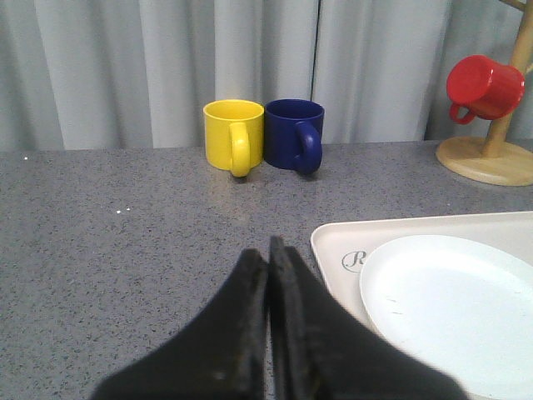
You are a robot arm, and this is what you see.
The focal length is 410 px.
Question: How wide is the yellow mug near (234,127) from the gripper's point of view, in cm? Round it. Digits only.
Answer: 8

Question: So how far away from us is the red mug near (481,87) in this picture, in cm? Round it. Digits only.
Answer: 51

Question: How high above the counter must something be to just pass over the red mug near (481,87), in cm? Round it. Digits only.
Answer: 16

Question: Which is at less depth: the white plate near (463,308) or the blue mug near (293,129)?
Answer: white plate

